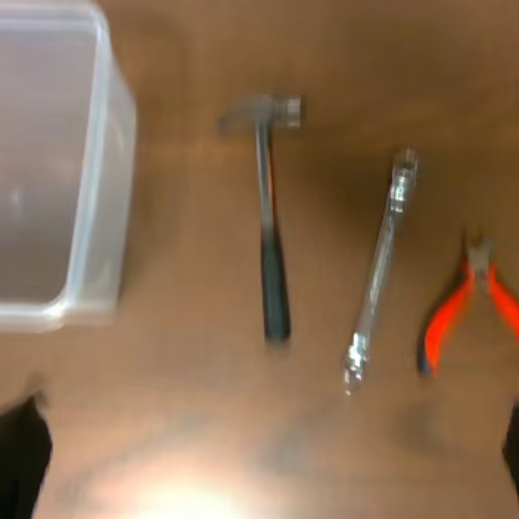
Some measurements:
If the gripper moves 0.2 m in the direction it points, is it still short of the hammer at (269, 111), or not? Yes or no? Yes.
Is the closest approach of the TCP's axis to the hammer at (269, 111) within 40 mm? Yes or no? Yes.
